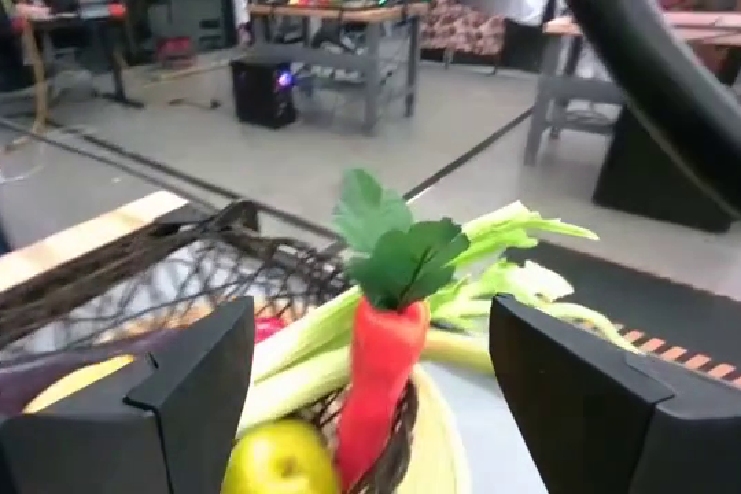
Sweeping a ruler's edge top-to-bottom across the picture, which object does it meet first, the carrot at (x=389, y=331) or the green apple? -> the carrot
Sweeping your gaze up the frame from its lower edge, which would you notice first, the carrot or the green apple? -> the green apple
